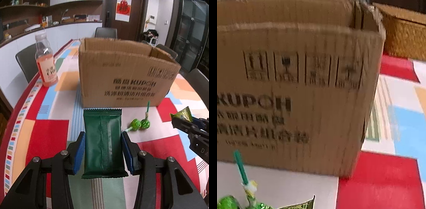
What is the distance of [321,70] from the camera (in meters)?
0.16

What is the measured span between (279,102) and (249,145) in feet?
0.21

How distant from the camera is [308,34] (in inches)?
5.78

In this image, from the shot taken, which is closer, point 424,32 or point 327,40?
point 327,40

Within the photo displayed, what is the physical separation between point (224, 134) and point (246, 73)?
0.246ft

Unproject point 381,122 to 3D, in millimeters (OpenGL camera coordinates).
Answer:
(84, -22, -319)

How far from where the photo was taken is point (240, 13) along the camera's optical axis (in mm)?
277

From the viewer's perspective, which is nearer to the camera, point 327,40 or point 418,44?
point 327,40

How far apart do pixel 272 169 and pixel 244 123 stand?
0.218 feet

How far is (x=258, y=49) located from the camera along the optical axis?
0.507 feet

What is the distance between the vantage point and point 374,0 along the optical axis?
2272 millimetres

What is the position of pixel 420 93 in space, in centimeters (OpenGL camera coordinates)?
(17.8, 2.9, -40.3)

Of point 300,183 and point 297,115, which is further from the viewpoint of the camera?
point 300,183

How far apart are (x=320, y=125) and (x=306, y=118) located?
1.3 centimetres

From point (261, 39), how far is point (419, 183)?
0.708 ft

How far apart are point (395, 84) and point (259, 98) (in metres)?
0.30

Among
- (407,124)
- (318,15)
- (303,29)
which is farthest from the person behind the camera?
(407,124)

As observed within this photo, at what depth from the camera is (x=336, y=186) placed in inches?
8.89

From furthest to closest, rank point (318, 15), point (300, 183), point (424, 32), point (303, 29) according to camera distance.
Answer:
1. point (424, 32)
2. point (318, 15)
3. point (300, 183)
4. point (303, 29)

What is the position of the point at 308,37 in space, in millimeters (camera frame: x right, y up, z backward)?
(-7, 43, -149)

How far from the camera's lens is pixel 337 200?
212 mm

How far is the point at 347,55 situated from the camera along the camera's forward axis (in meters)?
0.15

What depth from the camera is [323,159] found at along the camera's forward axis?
0.22 m
